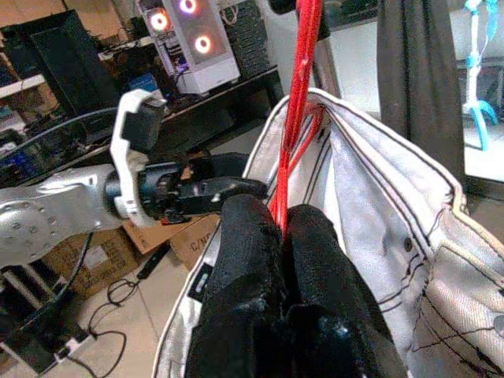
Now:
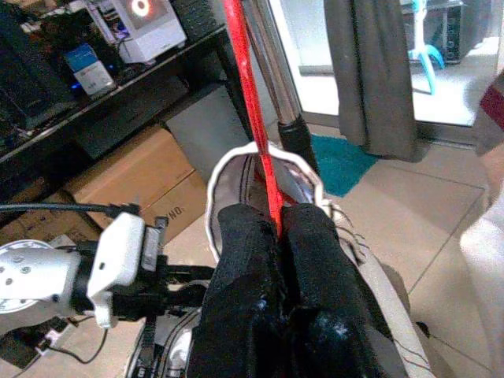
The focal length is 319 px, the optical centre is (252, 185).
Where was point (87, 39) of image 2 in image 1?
[150, 70]
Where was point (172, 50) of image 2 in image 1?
[225, 85]
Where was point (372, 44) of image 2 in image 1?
[423, 94]
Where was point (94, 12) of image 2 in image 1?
[160, 47]
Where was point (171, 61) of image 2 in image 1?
[223, 94]
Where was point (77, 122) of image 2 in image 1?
hidden
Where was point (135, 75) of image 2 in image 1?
[189, 104]
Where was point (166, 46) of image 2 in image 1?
[221, 81]
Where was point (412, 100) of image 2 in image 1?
[462, 153]
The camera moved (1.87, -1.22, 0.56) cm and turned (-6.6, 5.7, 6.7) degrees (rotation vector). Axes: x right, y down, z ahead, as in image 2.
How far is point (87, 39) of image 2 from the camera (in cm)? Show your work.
Same point in image 1: (150, 70)
Lens distortion: small
With the camera's turn undone = (150, 70) rotated by (6.6, -5.7, -6.7) degrees = (91, 37)
Shift in x = 91 - 87 = 4 px, too small to triangulate
Depth by eye ~ 134.1 cm
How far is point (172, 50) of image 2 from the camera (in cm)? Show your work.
Same point in image 1: (225, 85)
Lens distortion: small
With the camera's turn undone = (225, 85) rotated by (6.6, -5.7, -6.7) degrees = (176, 47)
Shift in x = 176 - 172 = 4 px, too small to triangulate
Depth by eye ~ 125.0 cm
